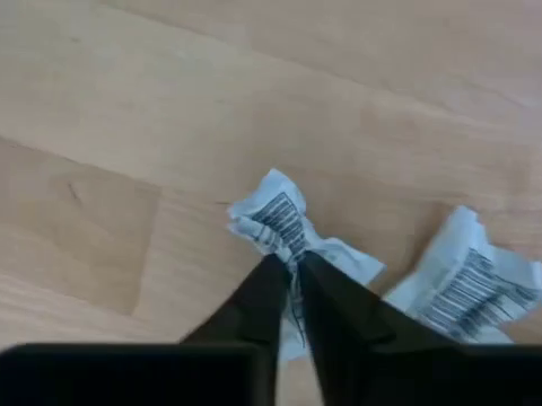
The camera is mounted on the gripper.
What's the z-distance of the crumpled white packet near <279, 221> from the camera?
Its depth is about 10.8 centimetres.
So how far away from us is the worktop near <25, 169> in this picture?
11.8 centimetres, roughly.
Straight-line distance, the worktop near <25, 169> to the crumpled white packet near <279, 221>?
I'd say 8.7 centimetres.
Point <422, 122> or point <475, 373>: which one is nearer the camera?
Point <475, 373> is the nearer one.
